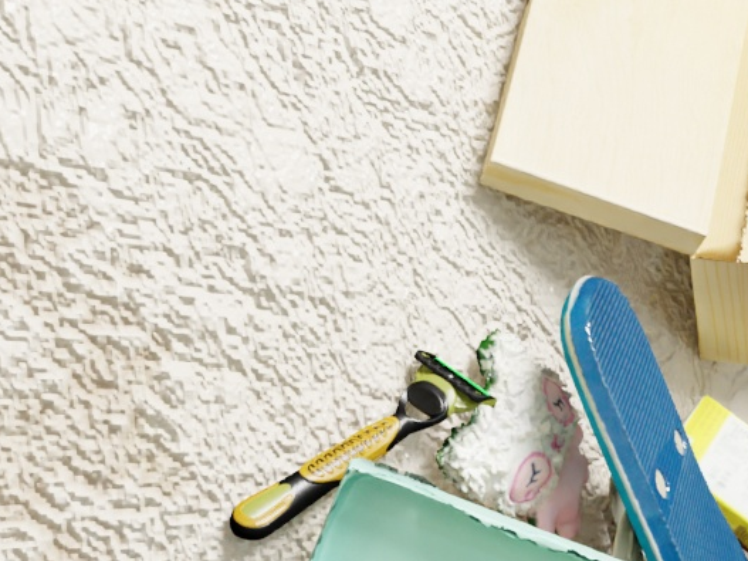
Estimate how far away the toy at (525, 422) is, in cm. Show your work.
Opposite edges: (517, 337), (459, 492)
True span ≈ 8.4 cm
Span in the image = √((517 − 459)² + (492 − 337)²) = 165 px
Focal length ≈ 1300 px
Distance from the camera = focal length × true span / span in the image = 1300 × 8.4 / 165 = 66.2 cm
